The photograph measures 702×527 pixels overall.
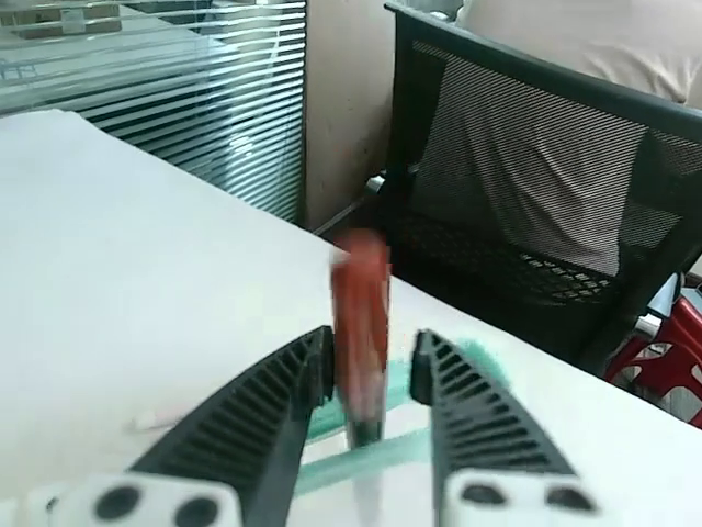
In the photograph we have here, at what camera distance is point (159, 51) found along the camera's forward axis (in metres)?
0.895

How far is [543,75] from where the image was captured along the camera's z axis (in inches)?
22.26

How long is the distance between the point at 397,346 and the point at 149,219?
1.010 ft

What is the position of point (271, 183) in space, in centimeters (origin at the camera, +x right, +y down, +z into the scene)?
(-23.9, -20.9, 128.9)

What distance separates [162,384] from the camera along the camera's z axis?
0.383 m

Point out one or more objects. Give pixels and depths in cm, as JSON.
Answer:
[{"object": "red pen", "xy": [361, 318], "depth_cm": 12.9}]

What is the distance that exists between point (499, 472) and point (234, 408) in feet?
0.172

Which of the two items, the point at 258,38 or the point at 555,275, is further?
the point at 258,38

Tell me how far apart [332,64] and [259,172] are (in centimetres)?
31.7

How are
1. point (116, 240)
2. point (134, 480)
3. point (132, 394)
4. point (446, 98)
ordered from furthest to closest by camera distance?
1. point (446, 98)
2. point (116, 240)
3. point (132, 394)
4. point (134, 480)

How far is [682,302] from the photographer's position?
3.561 ft

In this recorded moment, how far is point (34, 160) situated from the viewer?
23.61 inches

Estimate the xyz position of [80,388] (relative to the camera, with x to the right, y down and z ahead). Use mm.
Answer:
(-210, 92, 369)

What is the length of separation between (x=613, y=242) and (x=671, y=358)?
70.8 centimetres

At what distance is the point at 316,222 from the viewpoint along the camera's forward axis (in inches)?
53.57

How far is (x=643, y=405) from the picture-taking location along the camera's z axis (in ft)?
1.511

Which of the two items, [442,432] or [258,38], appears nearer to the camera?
[442,432]

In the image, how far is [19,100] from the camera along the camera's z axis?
0.734 metres
